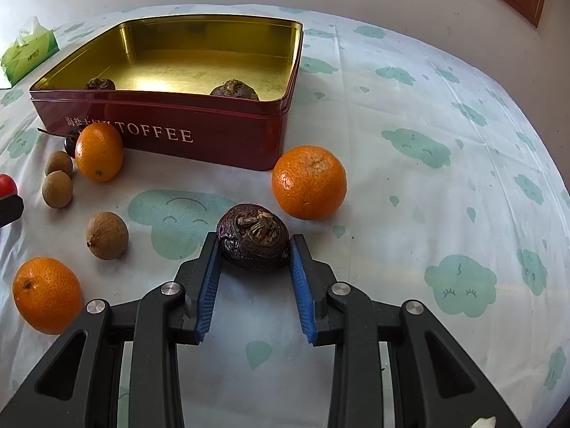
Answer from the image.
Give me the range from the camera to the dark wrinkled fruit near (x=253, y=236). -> It's about 10.6 centimetres away.
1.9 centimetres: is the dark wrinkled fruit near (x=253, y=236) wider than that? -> yes
